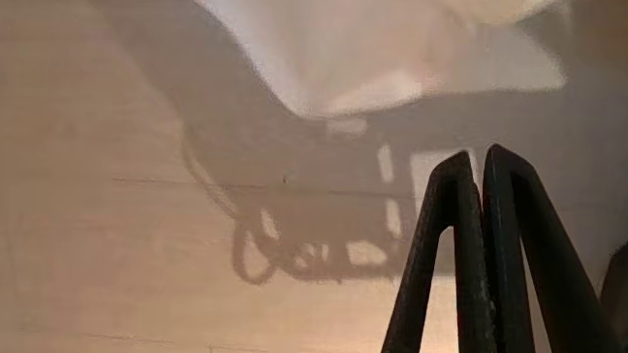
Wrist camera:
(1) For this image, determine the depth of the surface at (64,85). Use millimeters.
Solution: 764 mm.
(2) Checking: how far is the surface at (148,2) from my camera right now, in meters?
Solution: 0.699 m.
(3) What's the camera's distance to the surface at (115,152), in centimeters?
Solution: 77.6 cm.
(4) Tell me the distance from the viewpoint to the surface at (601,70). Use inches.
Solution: 23.0 in.
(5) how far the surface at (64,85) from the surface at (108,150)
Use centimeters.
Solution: 8.4 cm.
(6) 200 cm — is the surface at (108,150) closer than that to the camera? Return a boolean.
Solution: True
